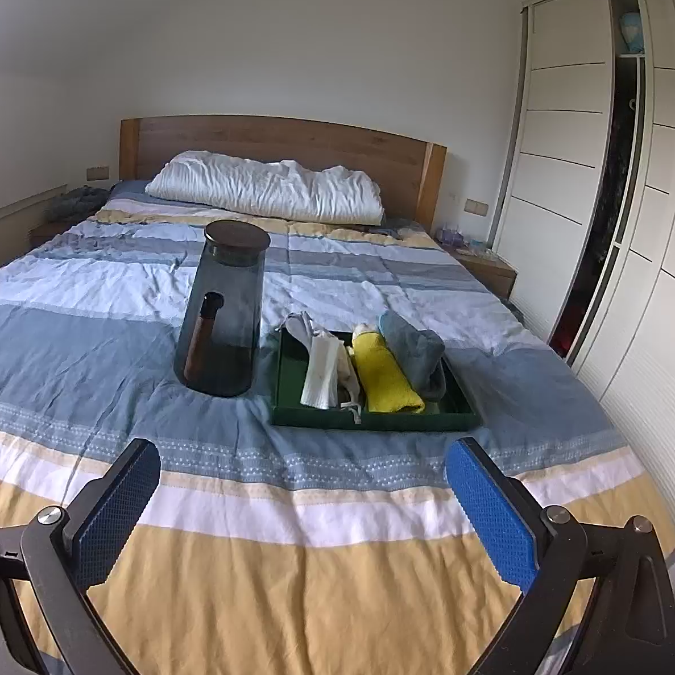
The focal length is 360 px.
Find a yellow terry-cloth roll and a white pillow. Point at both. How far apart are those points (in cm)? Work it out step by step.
Yellow terry-cloth roll: pixel (387, 388), depth: about 52.5 cm
White pillow: pixel (289, 191), depth: about 141.8 cm
Gap in the image plane: about 74.1 cm
Depth gap = 141.8 - 52.5 = 89.3 cm
Straight-line distance = sqrt(gap in the image plane^2 + depth gap^2) = sqrt(74.1^2 + 89.3^2) = 116.0 cm
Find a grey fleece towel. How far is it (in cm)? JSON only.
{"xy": [415, 350], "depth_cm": 52.1}
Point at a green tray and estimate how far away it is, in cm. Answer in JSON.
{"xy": [454, 414], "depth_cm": 49.8}
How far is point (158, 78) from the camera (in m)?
1.467
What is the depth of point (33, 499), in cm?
30.0
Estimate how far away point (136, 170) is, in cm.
169.6
